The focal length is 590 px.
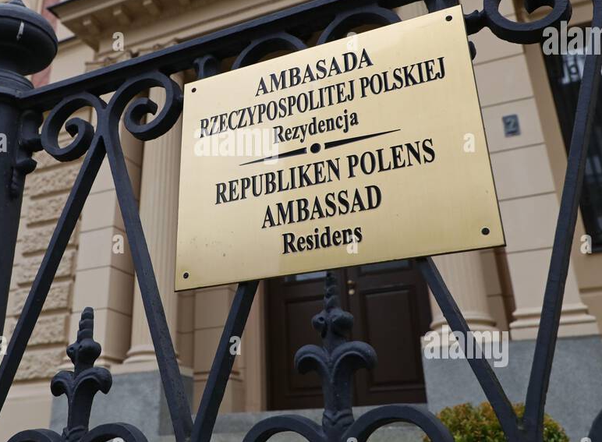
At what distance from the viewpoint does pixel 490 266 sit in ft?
19.4

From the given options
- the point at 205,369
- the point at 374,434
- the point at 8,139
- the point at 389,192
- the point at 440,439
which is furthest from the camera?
the point at 205,369

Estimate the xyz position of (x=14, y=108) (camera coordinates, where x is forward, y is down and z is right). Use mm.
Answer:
(1570, -315, -808)

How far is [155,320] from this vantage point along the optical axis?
1241 millimetres

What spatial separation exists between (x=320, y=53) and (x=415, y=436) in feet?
12.4

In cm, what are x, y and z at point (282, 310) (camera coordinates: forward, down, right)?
(737, 110, -24)

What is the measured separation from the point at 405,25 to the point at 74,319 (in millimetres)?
6314

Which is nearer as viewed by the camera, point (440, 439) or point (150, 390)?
point (440, 439)

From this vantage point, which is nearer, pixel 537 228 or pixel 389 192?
pixel 389 192

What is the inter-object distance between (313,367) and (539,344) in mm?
373

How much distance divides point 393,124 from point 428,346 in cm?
381

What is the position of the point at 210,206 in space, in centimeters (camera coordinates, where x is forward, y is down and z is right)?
(135, -3, -21)

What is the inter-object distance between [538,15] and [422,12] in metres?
1.65

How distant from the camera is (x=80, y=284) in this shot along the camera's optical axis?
6765 millimetres

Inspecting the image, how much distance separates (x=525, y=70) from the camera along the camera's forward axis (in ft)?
18.3

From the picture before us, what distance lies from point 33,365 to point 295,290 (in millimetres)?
3299

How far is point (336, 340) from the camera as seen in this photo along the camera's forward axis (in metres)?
1.09

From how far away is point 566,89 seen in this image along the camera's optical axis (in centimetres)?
661

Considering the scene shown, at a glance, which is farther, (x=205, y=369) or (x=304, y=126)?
(x=205, y=369)

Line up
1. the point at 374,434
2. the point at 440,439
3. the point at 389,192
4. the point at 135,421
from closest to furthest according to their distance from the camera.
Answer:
the point at 440,439, the point at 389,192, the point at 374,434, the point at 135,421

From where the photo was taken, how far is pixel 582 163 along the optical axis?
1.07 metres

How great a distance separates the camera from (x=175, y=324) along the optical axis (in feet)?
21.7

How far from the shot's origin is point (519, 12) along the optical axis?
6141 mm
